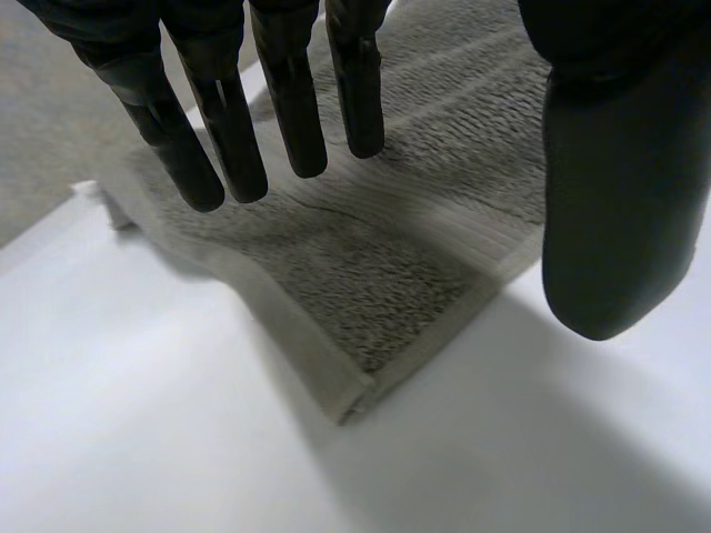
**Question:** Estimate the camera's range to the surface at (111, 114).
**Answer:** Somewhere near 60.2 cm.

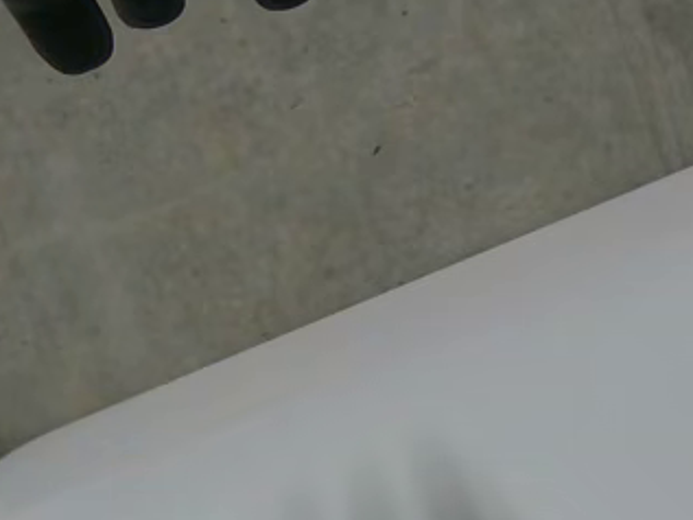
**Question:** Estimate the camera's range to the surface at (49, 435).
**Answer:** Somewhere near 63.5 cm.

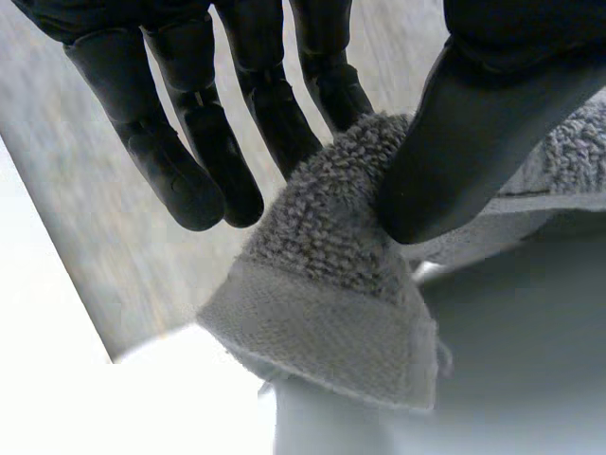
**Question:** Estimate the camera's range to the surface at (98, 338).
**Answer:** Somewhere near 56.6 cm.

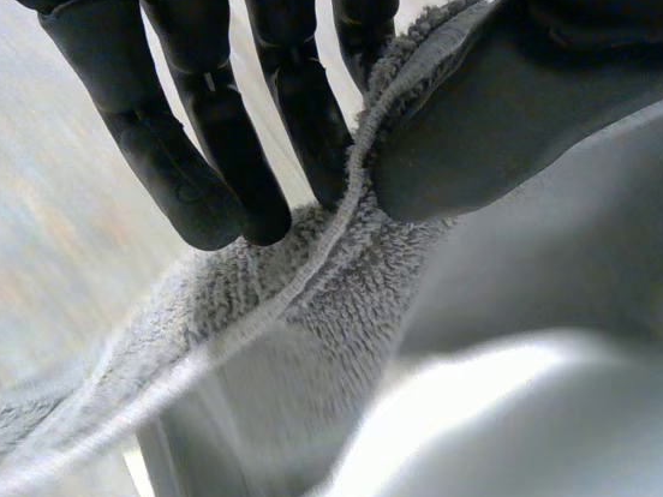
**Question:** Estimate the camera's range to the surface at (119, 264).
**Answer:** Somewhere near 60.2 cm.

